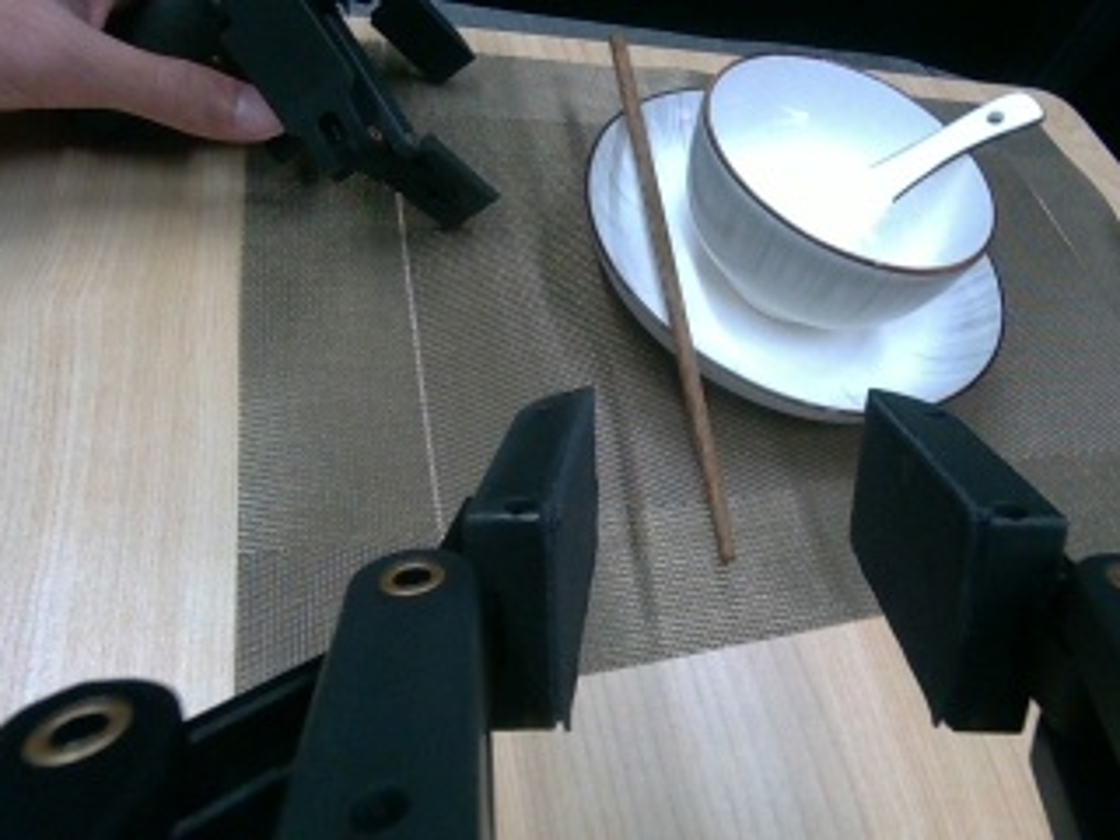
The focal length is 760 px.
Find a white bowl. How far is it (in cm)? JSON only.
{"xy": [831, 260], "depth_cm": 24.2}
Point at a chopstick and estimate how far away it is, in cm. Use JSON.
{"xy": [687, 369], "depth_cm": 24.7}
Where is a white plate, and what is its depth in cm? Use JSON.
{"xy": [806, 372], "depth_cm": 29.9}
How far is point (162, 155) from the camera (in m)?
0.282
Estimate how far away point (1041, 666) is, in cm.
7.5
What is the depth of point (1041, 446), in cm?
32.3
